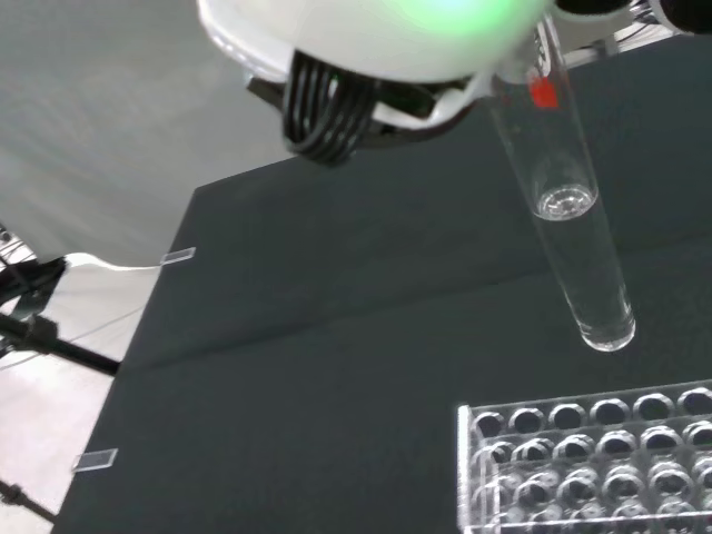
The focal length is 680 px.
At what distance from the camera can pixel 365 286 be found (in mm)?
662

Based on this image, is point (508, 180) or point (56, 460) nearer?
point (508, 180)

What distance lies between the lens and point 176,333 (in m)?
0.725

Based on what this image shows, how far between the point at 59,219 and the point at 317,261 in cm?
95.1

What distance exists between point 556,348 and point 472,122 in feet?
1.189

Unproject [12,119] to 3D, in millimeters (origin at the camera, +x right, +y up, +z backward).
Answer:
(-637, 274, -1263)

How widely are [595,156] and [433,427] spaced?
332 mm

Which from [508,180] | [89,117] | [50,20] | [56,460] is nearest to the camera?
[508,180]

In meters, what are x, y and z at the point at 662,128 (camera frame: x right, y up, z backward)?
(0.294, 0.136, -0.666)

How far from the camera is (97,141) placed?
1.268 metres

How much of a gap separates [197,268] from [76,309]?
47.98 inches

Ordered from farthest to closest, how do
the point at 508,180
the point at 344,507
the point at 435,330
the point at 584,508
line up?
the point at 508,180 → the point at 435,330 → the point at 344,507 → the point at 584,508

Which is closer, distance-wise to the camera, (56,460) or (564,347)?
(564,347)

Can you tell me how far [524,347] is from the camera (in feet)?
1.763

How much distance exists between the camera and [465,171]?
0.737 metres

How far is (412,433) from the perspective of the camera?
519mm

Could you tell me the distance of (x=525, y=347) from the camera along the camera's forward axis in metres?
0.537

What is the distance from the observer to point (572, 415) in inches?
16.24

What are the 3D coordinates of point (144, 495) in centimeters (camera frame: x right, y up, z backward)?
(-18.1, -19.2, -57.8)

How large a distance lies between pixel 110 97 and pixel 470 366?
907mm

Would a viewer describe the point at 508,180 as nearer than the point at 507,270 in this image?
No

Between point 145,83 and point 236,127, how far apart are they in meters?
0.163

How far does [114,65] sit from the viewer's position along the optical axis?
1.133 meters
